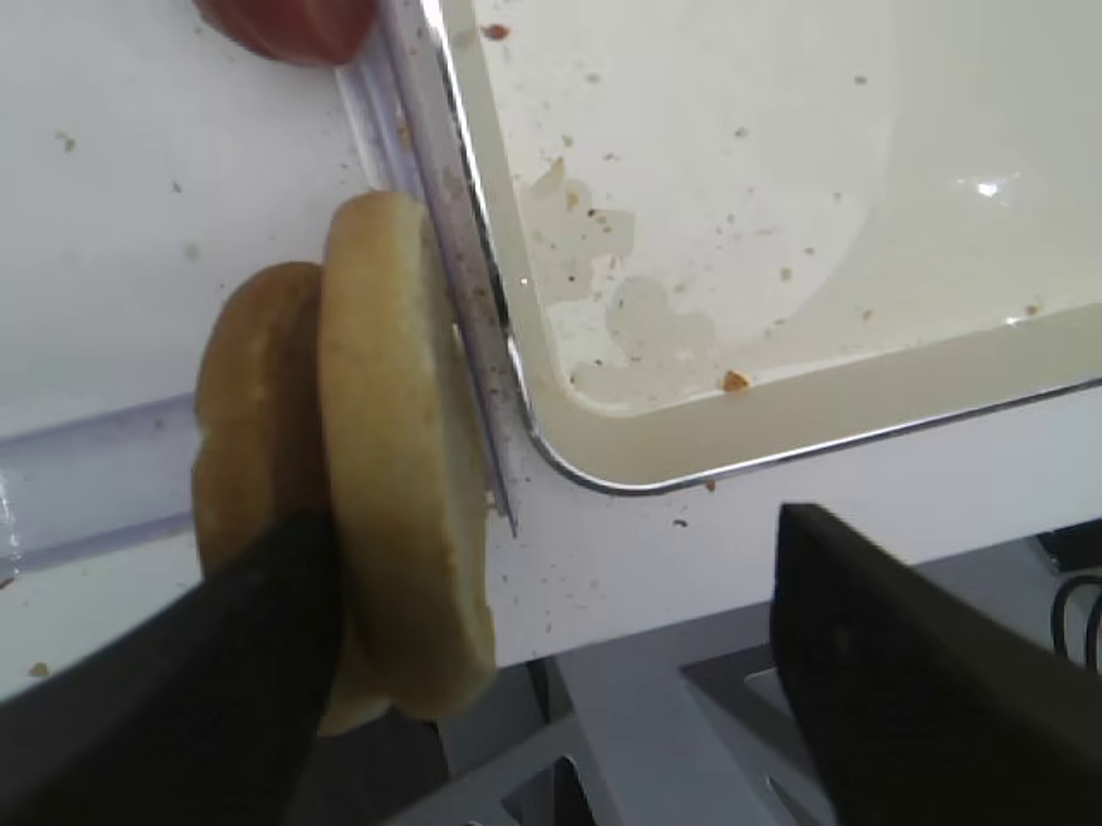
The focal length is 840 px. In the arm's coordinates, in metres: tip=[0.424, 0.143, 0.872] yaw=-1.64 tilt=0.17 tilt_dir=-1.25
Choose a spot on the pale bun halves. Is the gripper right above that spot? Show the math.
Pale bun halves: pixel (355, 536)
Going straight down, the gripper lands at: (492, 372)
Offset right in the picture ≈ -0.028 m
Offset up in the picture ≈ 0.006 m, after correcting for the viewing angle (in raw pixels, the point is below the landing spot)
Picture right, in the arm's axes = (cos(yaw), sin(yaw)) = (cos(-1.64), sin(-1.64)) = (-0.069, -0.998)
Picture up, in the arm's axes = (-sin(yaw), cos(yaw)) = (0.998, -0.069)
Move = offset right * picture right + offset up * picture up = -0.028 * (-0.069, -0.998) + 0.006 * (0.998, -0.069) = (0.008, 0.028) m
New position = tip + move = (0.424, 0.143) + (0.008, 0.028) = (0.432, 0.171) m
Length of the move = sqrt(0.008^2 + 0.028^2) = 0.029 m
Lined up (within 0.02 m)? 0.029 >= 0.02, so no
